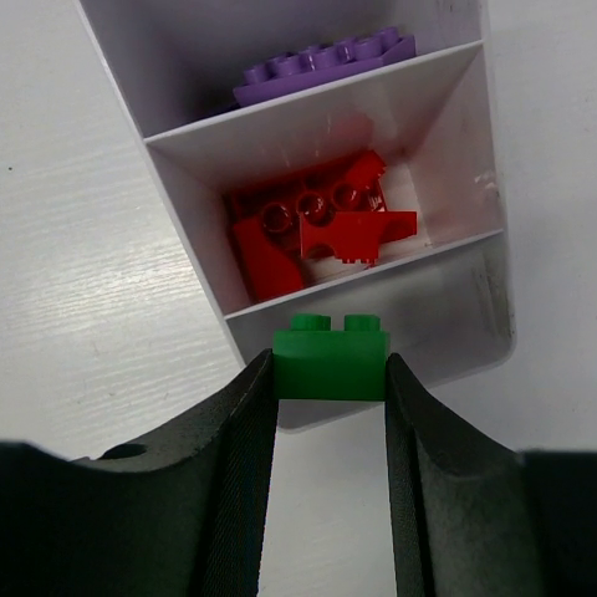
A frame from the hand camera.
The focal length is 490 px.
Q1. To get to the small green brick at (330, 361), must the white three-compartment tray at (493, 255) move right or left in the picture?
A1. left

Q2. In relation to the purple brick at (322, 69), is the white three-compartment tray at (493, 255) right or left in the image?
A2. right

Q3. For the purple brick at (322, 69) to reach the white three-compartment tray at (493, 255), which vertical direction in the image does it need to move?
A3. down

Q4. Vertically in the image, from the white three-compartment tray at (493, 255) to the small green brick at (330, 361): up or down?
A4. down

